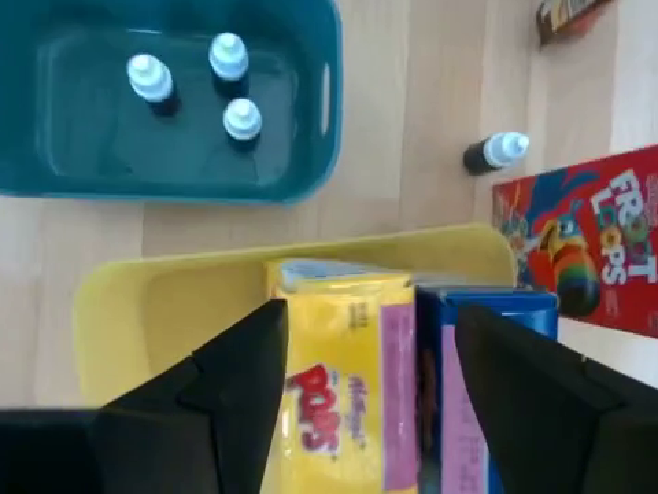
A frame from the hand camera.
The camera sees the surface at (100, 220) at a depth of 0.233 meters.
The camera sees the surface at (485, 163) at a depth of 0.249 meters.
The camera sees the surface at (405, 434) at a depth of 0.127 meters.
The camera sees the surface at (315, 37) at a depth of 0.211 meters.
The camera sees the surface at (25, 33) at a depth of 0.211 meters.
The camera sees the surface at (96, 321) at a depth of 0.233 meters.
